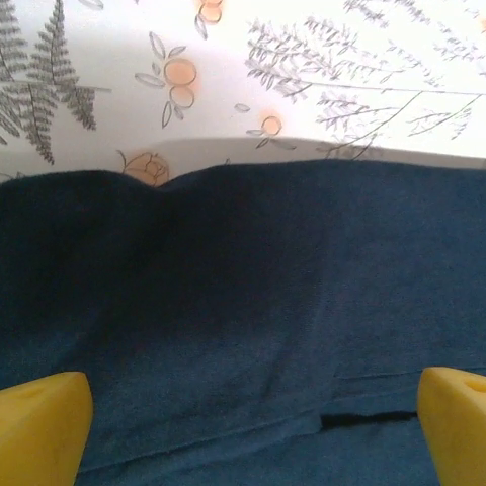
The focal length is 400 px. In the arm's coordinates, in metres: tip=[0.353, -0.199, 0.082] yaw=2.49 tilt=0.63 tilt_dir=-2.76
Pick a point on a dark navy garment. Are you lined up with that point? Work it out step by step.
Dark navy garment: at (243, 294)
Spot straight below the gripper: (211, 356)
Error right in the image ≈ 0.013 m
Error up in the image ≈ 0.020 m
Image right, in the arm's axes = (cos(yaw), sin(yaw)) = (cos(2.49), sin(2.49)) = (-0.795, 0.606)
Image up, in the arm's axes = (-sin(yaw), cos(yaw)) = (-0.606, -0.795)
Move = error right × image right + error up × image up = 0.013 × (-0.795, 0.606) + 0.020 × (-0.606, -0.795) = (-0.022, -0.008) m
Goal = tip + move = (0.353, -0.199) + (-0.022, -0.008) = (0.331, -0.207) m
Distance to move = √((-0.022)² + (-0.008)²) = 0.023 m
Lined up (within 0.02 m)? 0.023 ≥ 0.02, so no
